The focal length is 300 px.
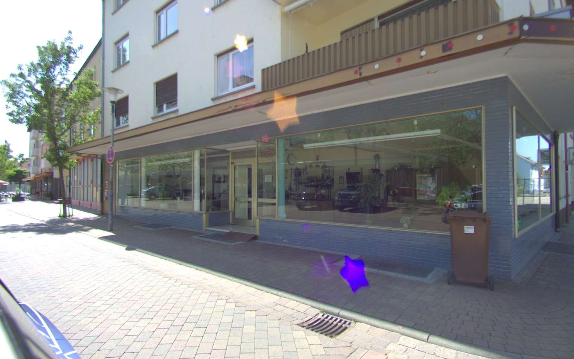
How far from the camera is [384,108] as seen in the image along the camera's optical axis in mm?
5930

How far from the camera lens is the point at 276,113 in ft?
23.5

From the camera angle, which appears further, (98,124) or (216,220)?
(98,124)

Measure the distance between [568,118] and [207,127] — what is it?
32.1 ft

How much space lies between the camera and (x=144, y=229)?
10.3 m

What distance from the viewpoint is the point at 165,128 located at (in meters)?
8.55

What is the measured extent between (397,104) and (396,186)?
5.86 meters

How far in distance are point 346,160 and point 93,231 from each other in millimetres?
9628

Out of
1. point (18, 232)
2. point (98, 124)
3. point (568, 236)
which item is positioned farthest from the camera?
point (98, 124)

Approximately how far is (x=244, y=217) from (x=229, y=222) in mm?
574

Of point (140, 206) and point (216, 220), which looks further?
point (140, 206)

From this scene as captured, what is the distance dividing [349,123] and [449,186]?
7.94ft

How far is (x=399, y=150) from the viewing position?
9.84 meters

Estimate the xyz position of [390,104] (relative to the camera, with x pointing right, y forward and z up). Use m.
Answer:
(2.11, 5.85, 1.41)

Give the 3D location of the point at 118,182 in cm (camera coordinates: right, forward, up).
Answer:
(-780, 1422, -21)

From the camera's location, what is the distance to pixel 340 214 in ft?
39.6

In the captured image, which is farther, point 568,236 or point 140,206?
point 140,206

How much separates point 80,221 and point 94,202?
6.99 m

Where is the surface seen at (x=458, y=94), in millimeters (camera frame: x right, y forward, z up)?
(3012, 5105, 1393)

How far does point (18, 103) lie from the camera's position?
45.6 feet

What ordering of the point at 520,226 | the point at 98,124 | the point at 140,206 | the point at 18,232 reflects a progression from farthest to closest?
the point at 98,124
the point at 140,206
the point at 18,232
the point at 520,226

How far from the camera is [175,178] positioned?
17805mm

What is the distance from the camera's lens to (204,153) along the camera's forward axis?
11.1 m
